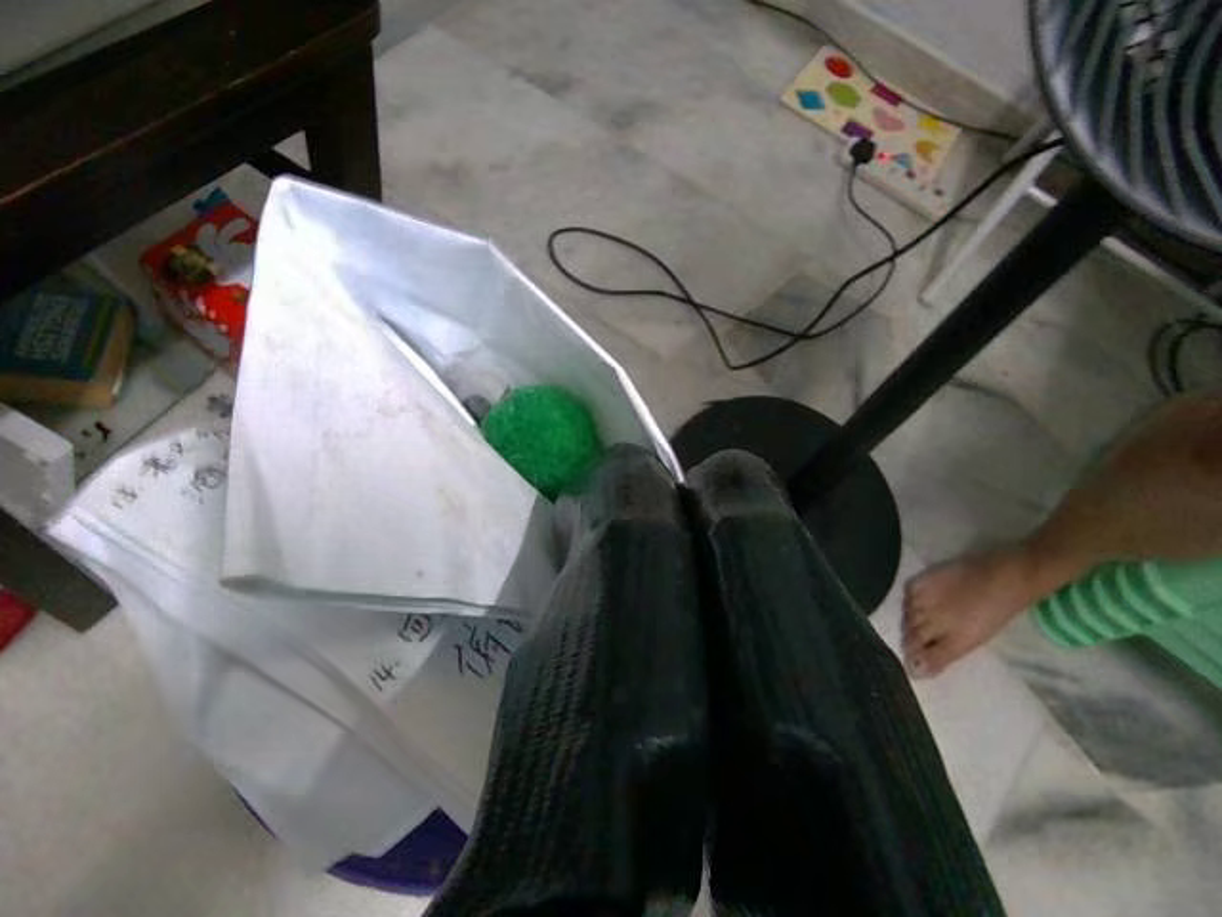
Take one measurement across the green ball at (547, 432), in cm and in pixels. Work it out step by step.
Real size ≈ 1.4 cm
Edges: (514, 466), (579, 401)
Apparent size = sqrt((579 - 514)^2 + (466 - 401)^2) = 92 px
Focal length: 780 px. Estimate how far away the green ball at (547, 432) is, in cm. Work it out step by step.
Distance from the camera = focal length * real size / apparent size = 780 * 1.4 / 92 = 11.9 cm
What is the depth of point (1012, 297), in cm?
53.9
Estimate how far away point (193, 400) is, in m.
0.799
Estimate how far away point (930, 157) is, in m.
1.199
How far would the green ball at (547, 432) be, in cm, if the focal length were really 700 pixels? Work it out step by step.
Distance from the camera = focal length * real size / apparent size = 700 * 1.4 / 92 = 10.7 cm
